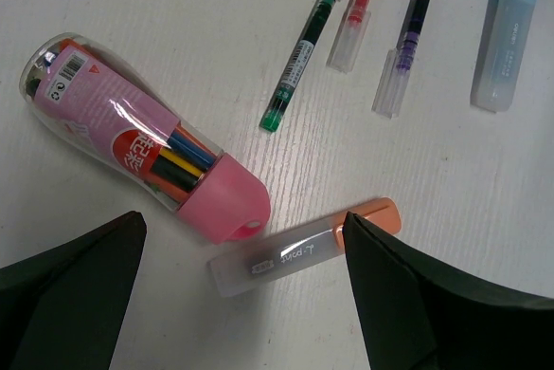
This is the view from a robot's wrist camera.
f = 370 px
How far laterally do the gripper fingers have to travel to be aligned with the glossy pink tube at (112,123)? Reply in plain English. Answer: Roughly 6.1 cm to the left for the glossy pink tube.
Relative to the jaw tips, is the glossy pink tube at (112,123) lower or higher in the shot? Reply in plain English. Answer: In the shot, the glossy pink tube at (112,123) appears higher than the jaw tips.
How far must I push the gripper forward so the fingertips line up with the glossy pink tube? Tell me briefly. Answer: Approximately 4.6 cm.
